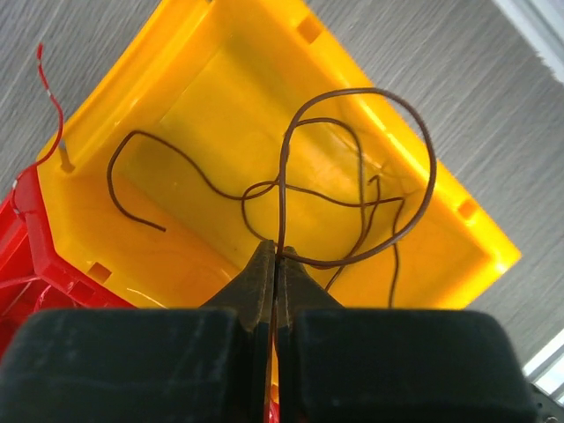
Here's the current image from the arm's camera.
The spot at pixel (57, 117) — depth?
0.183m
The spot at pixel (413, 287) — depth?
0.161m
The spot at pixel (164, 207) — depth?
0.197m
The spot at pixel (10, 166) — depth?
0.187m
